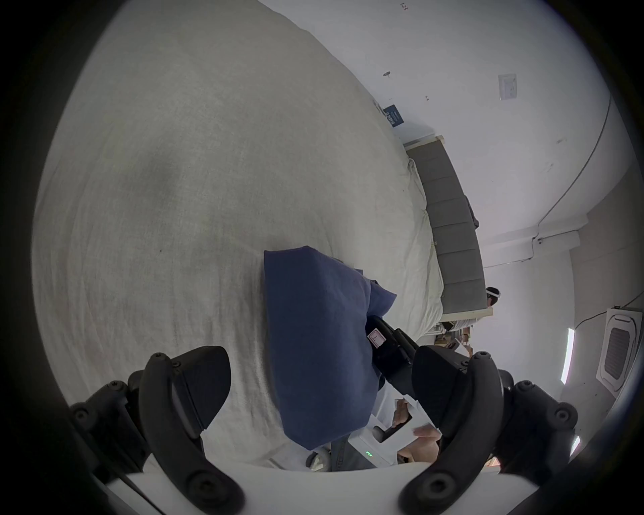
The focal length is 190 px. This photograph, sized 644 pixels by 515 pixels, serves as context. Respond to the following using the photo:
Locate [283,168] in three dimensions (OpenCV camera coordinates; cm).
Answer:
(-4.1, -9.5, 18.6)

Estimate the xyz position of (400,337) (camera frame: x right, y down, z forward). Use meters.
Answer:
(0.099, 0.102, 0.217)

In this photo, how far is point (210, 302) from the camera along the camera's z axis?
112mm

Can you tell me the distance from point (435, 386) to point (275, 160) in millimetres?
223

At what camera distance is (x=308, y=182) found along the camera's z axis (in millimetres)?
216

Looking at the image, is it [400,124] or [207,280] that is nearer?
[207,280]

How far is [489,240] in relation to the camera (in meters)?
2.701

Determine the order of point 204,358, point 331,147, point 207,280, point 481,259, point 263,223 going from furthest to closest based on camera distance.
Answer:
point 481,259, point 331,147, point 263,223, point 207,280, point 204,358

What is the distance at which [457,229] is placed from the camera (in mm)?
867

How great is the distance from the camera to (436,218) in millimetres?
944

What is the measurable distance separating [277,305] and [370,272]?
0.220 meters

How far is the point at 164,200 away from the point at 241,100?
14.2 centimetres

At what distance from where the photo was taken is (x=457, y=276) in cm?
83.4

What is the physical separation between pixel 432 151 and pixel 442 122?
0.827ft

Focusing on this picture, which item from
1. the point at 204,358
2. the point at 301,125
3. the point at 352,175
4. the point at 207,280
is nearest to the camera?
the point at 204,358

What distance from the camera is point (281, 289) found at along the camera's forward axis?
135 mm

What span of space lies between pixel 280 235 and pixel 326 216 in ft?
0.277

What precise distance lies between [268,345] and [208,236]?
0.098 metres

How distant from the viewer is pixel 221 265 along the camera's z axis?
0.124 meters

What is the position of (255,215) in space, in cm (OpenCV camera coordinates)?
(-5.7, -3.6, 15.2)

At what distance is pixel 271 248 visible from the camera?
0.530 feet

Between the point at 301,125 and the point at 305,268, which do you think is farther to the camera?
the point at 301,125

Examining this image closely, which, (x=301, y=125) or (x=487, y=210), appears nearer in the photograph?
(x=301, y=125)
